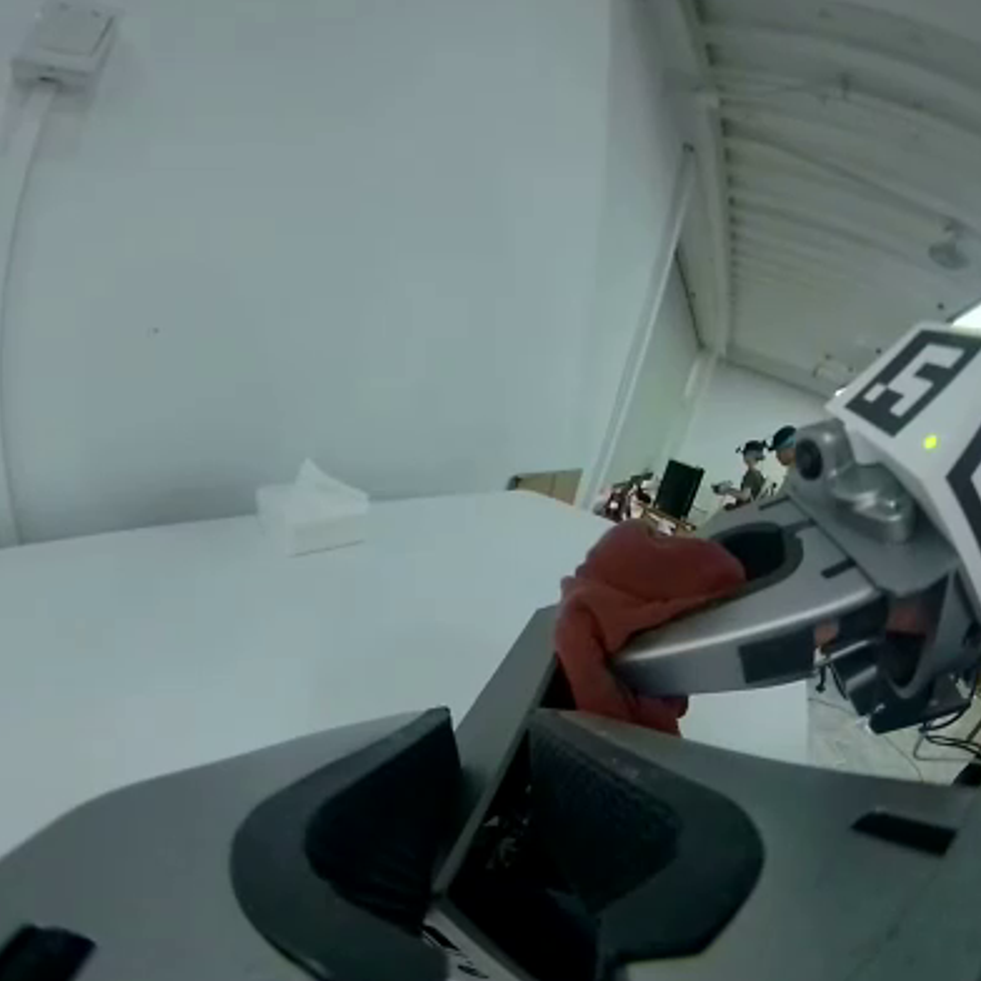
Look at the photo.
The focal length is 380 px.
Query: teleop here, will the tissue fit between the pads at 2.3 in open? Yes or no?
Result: No
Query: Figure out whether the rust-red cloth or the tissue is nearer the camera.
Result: The rust-red cloth
